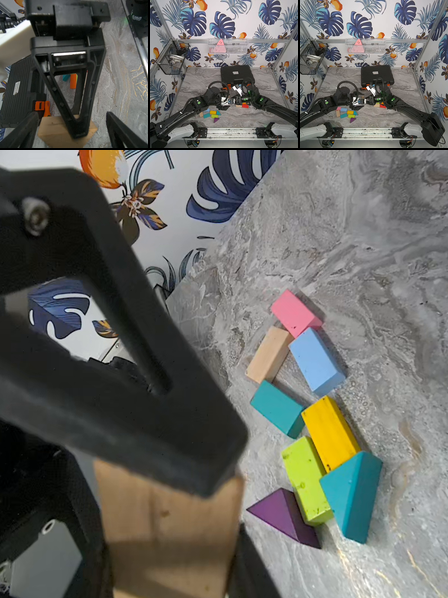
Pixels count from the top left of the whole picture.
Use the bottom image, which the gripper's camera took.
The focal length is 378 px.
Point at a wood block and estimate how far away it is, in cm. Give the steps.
Location: (159, 566)
Edges: (105, 536), (234, 550)
Apparent size = sqrt((234 - 105)**2 + (550 - 536)**2) = 130 px
Physical size ~ 2.7 cm
Distance from the camera = focal length * physical size / apparent size = 378 * 2.7 / 130 = 7.9 cm
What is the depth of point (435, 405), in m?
0.274
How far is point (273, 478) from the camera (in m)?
0.355
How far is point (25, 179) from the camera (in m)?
0.075
